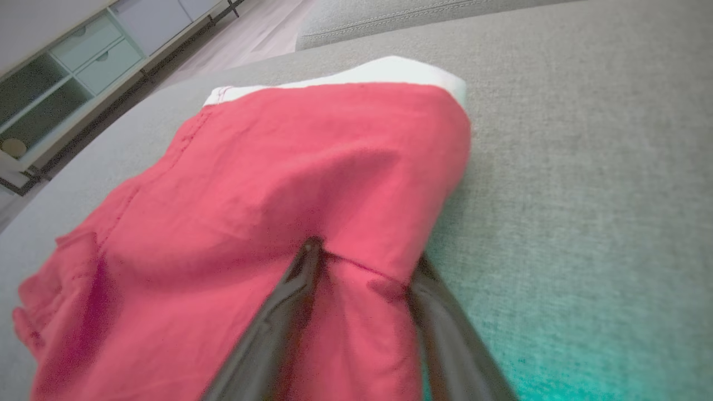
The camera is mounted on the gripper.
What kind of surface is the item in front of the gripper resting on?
It rests on a grey, fabric-covered surface that looks like a sofa seat.

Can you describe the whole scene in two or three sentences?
A pinkish-red piece of fabric with a white band along one edge lies on a grey upholstered surface, with two dark gripper fingers reaching in from the bottom and touching it. In the background at the upper left, a low cabinet with open shelves and pale drawers stands on a light wood-look floor. A teal tint colours the upholstery at the lower right.

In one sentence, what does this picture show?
The picture shows a gripper pinching a reddish cloth item with a white edge on grey upholstery, with a low storage unit in the background.

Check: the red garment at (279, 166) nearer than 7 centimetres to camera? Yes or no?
No

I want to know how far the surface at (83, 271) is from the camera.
10.0 centimetres

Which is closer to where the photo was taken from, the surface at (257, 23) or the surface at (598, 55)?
The surface at (598, 55)

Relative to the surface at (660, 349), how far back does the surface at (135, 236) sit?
4.5 centimetres

